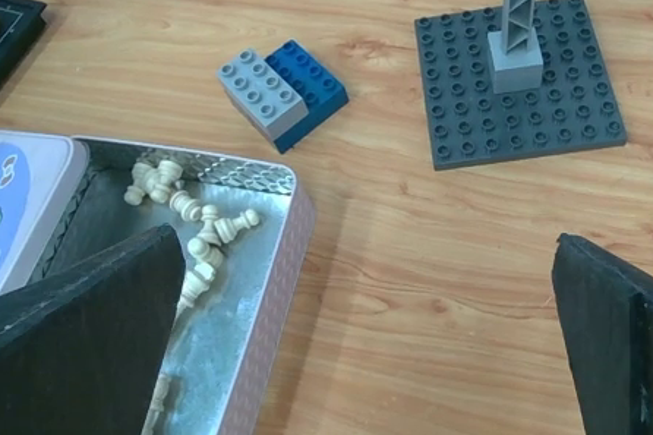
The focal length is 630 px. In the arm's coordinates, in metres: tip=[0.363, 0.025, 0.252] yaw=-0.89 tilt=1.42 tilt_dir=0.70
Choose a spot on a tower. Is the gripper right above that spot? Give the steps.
Tower: at (523, 85)
Going straight down, the gripper lands at: (429, 415)
Offset right in the image ≈ 0.072 m
Offset up in the image ≈ 0.206 m
Image right, in the arm's axes = (cos(yaw), sin(yaw)) = (cos(-0.89), sin(-0.89)) = (0.629, -0.777)
Image up, in the arm's axes = (-sin(yaw), cos(yaw)) = (0.777, 0.629)
Move = offset right × image right + offset up × image up = 0.072 × (0.629, -0.777) + 0.206 × (0.777, 0.629) = (0.205, 0.074) m
Target = tip + move = (0.363, 0.025) + (0.205, 0.074) = (0.568, 0.099) m
Length of the move = √(0.205² + 0.074²) = 0.218 m
Lined up (within 0.02 m)? 0.218 ≥ 0.02, so no
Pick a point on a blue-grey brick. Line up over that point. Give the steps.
Blue-grey brick: at (283, 94)
Going straight down, the gripper lands at: (429, 415)
Offset right in the image ≈ -0.088 m
Offset up in the image ≈ 0.196 m
Image right, in the arm's axes = (cos(yaw), sin(yaw)) = (cos(-0.89), sin(-0.89)) = (0.629, -0.777)
Image up, in the arm's axes = (-sin(yaw), cos(yaw)) = (0.777, 0.629)
Move = offset right × image right + offset up × image up = -0.088 × (0.629, -0.777) + 0.196 × (0.777, 0.629) = (0.097, 0.192) m
Target = tip + move = (0.363, 0.025) + (0.097, 0.192) = (0.460, 0.217) m
Length of the move = √(0.097² + 0.192²) = 0.215 m
Already lined up (within 0.02 m)? 0.215 ≥ 0.02, so no
